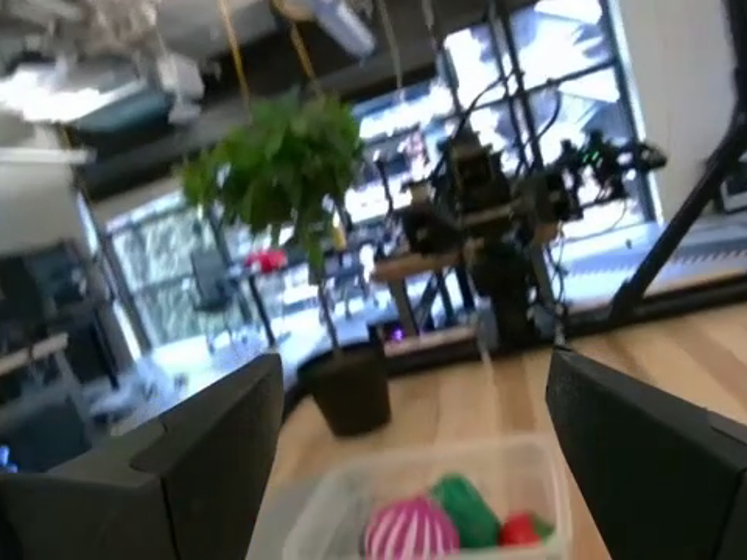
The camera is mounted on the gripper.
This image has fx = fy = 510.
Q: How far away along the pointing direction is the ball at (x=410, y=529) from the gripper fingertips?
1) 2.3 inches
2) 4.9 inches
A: 2
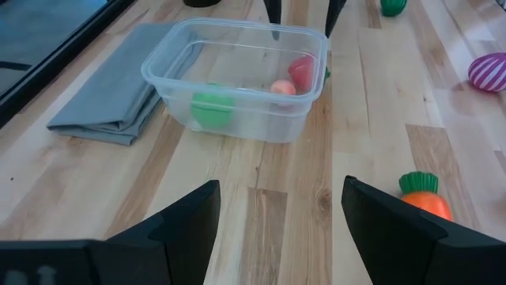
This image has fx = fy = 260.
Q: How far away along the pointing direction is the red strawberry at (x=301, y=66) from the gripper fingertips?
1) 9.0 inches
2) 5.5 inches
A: 1
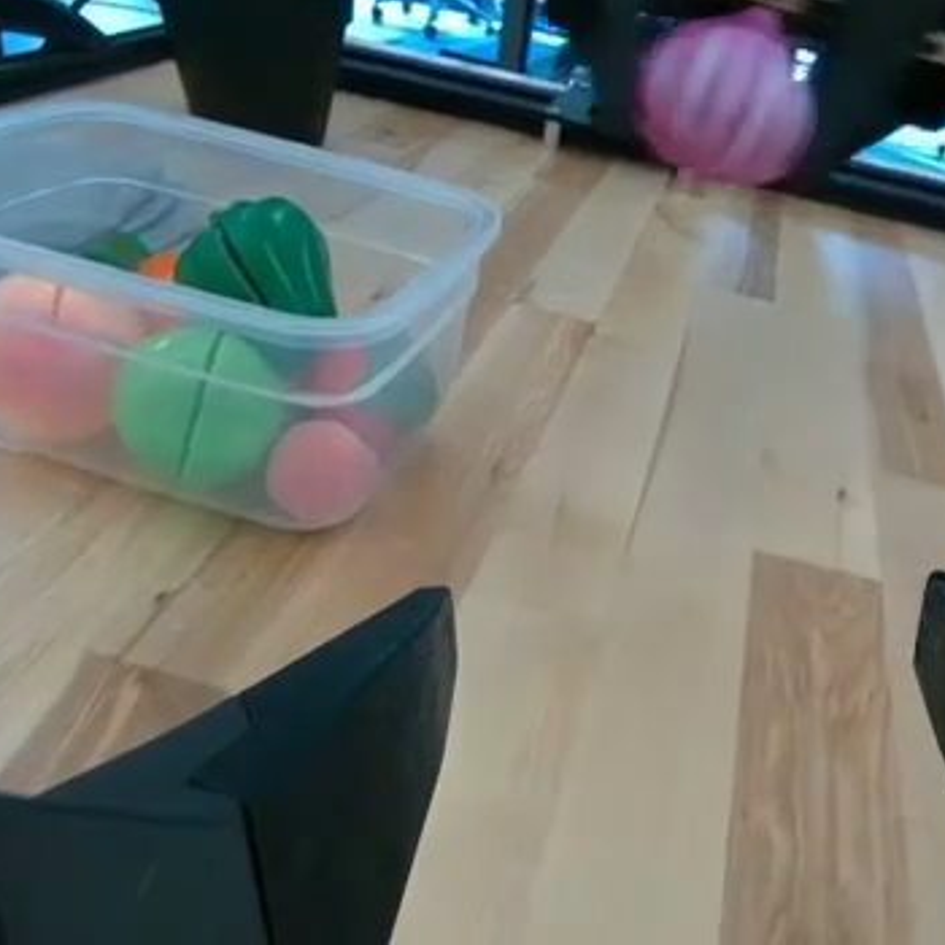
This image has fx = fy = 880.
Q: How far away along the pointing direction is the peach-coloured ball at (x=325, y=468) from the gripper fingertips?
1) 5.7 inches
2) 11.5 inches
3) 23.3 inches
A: 1
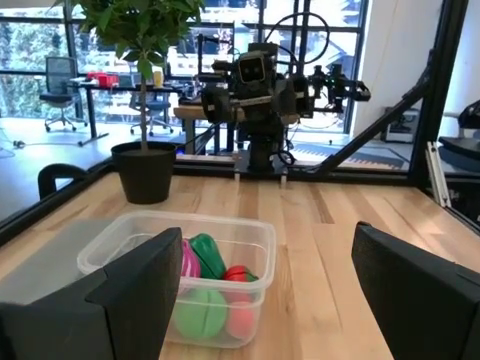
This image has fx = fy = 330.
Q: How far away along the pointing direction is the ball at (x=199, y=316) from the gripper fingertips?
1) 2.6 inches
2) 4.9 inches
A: 2
